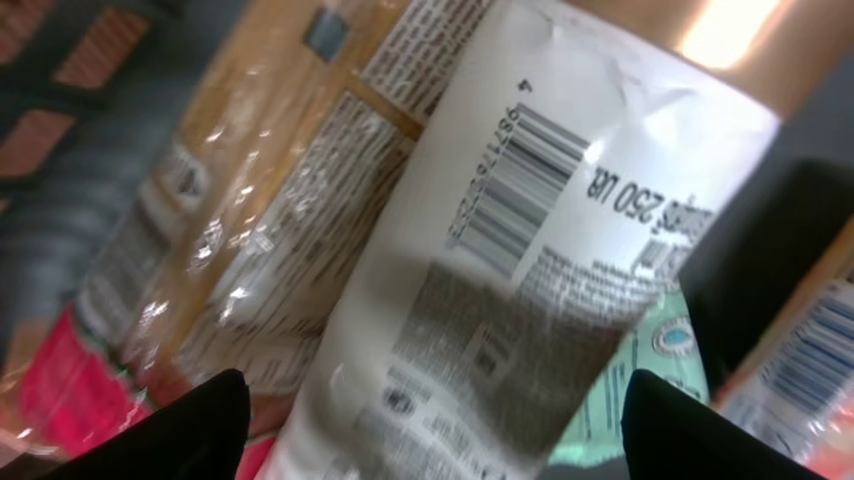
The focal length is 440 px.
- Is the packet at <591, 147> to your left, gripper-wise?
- no
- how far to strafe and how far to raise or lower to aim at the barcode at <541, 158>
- 1.8 cm to the right and 5.4 cm up
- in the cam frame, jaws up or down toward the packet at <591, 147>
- up
